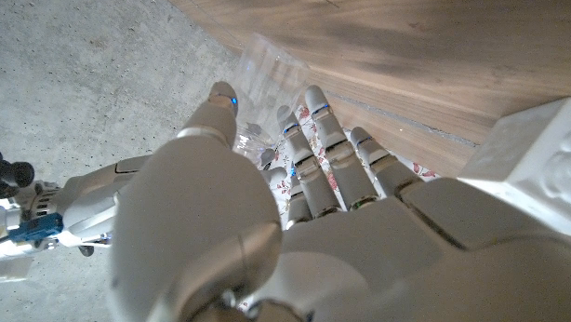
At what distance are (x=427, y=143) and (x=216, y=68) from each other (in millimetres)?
640

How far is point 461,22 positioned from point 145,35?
704 mm

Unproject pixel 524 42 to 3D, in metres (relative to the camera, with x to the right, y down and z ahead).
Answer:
(0.114, -0.052, 0.100)

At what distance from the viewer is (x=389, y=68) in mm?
192

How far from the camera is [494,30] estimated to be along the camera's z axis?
0.339ft

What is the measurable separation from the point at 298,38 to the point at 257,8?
0.193 feet

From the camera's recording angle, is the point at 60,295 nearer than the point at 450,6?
No

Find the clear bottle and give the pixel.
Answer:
(270, 74)

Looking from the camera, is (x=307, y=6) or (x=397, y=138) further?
(x=397, y=138)

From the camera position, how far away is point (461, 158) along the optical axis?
284 mm

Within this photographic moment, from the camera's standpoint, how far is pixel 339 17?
0.557 ft

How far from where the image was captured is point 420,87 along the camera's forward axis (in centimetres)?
18.8

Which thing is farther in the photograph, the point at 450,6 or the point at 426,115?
the point at 426,115

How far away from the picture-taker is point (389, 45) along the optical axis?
0.534 feet

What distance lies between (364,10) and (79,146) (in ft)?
2.599

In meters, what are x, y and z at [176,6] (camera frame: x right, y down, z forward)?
(-0.299, -0.386, 0.573)

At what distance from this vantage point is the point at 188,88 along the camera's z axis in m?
0.677

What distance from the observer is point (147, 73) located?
60.6 centimetres
